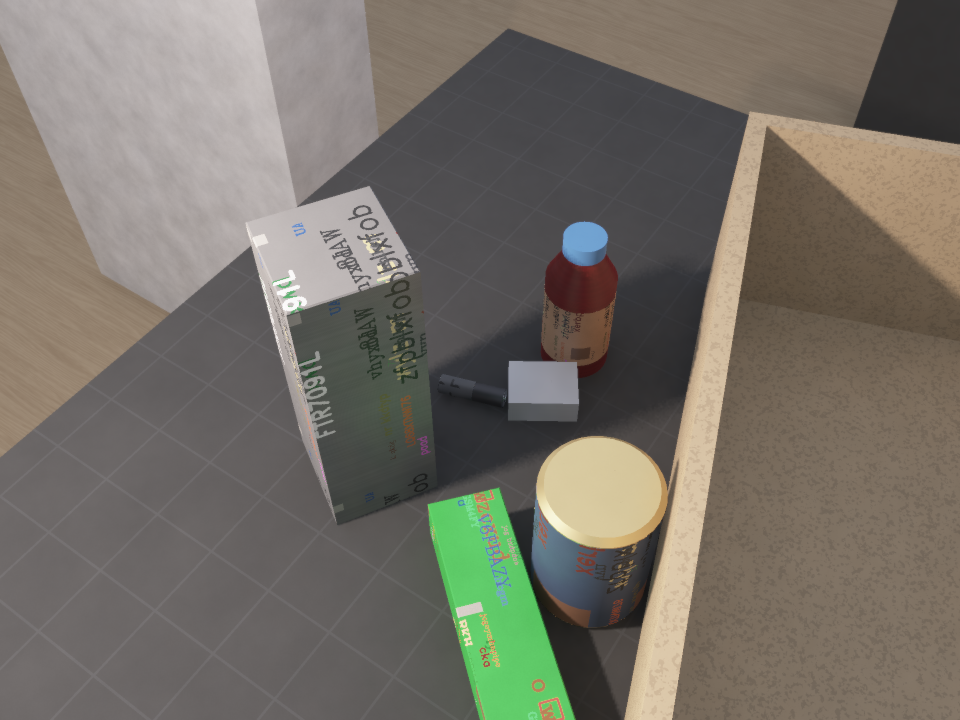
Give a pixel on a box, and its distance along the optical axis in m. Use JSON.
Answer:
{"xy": [351, 347], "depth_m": 0.529}

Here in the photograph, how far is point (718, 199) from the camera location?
0.861 metres

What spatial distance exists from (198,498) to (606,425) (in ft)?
0.962

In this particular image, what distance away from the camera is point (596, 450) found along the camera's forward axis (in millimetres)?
558

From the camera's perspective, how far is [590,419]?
708 millimetres

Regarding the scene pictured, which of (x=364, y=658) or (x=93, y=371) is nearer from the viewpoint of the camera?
(x=364, y=658)

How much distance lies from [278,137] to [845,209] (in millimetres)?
873

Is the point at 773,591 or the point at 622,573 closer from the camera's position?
the point at 622,573

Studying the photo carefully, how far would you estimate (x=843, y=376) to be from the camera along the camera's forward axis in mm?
727

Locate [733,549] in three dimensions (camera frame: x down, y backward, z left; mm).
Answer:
(125, -636, -167)

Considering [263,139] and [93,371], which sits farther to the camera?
[93,371]

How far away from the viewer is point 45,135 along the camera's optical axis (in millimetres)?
1770

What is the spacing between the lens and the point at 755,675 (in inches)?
22.90

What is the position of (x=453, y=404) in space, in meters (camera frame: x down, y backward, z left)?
(0.033, -0.718, 0.020)

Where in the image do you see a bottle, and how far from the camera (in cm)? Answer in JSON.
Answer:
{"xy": [579, 300], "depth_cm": 66.7}

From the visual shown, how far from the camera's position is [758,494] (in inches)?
26.08

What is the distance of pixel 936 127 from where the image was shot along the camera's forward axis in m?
2.236

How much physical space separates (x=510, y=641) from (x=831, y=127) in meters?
0.399

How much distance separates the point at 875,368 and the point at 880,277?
6.9 centimetres
